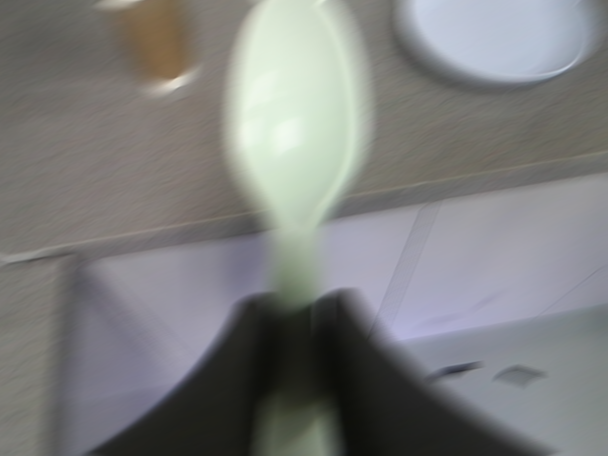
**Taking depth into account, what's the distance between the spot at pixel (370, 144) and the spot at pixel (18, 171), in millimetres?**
377

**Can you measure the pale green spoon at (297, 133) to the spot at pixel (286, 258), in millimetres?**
40

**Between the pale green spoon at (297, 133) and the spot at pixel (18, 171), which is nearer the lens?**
pale green spoon at (297, 133)

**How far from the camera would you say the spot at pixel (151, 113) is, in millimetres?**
542

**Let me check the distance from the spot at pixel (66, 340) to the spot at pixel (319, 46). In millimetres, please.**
403

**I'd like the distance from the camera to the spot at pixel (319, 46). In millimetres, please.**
138

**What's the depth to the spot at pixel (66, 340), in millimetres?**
433

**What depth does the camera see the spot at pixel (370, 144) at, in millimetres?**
513

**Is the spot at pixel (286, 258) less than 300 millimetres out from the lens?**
yes

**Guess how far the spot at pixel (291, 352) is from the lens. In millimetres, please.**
110

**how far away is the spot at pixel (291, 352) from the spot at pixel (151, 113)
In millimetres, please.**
484

